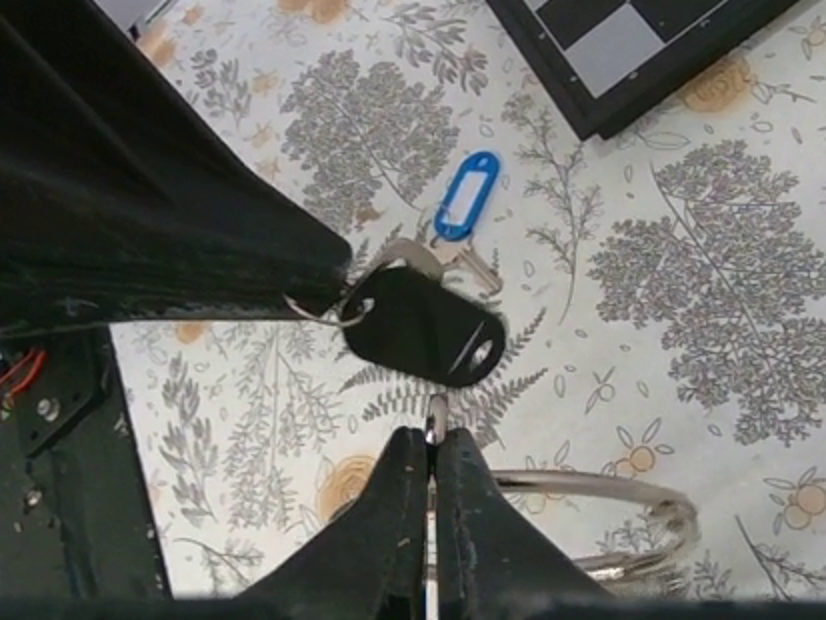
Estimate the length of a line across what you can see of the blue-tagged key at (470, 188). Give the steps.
True size ≈ 4.8 cm
Edges: (446, 238), (489, 152)
Apparent size = sqrt((489 - 446)^2 + (238 - 152)^2) = 96 px
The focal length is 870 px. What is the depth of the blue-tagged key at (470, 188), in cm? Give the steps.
Depth = focal length * true size / apparent size = 870 * 4.8 / 96 = 43.5 cm
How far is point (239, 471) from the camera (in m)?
0.435
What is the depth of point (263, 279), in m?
0.161
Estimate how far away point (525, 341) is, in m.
0.371
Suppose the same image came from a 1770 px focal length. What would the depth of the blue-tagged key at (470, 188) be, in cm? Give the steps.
Depth = focal length * true size / apparent size = 1770 * 4.8 / 96 = 88.5 cm
